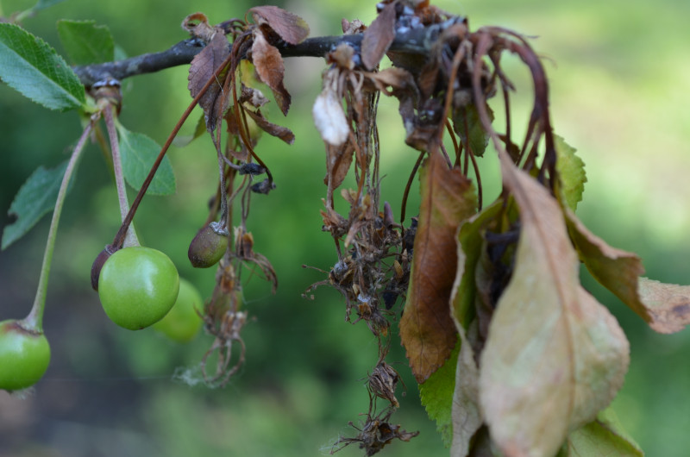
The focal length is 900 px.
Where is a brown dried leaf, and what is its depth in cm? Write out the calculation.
Location: (435, 266)
Opposite edges: (421, 382), (440, 154)
Span in the image = sqrt((440 - 421)^2 + (382 - 154)^2) = 229 px
Physical span ≈ 3.4 cm
Depth = focal length * physical span / span in the image = 900 * 3.4 / 229 = 13.4 cm
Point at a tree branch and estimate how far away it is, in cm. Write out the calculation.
Location: (302, 49)
Opposite edges: (74, 70), (460, 18)
Span in the image = sqrt((460 - 74)^2 + (70 - 18)^2) = 389 px
Physical span ≈ 7.1 cm
Depth = focal length * physical span / span in the image = 900 * 7.1 / 389 = 16.4 cm
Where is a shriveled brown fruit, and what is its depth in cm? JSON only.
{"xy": [208, 246], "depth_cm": 16.2}
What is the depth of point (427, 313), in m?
0.139
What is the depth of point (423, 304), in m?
0.138
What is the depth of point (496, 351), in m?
0.121
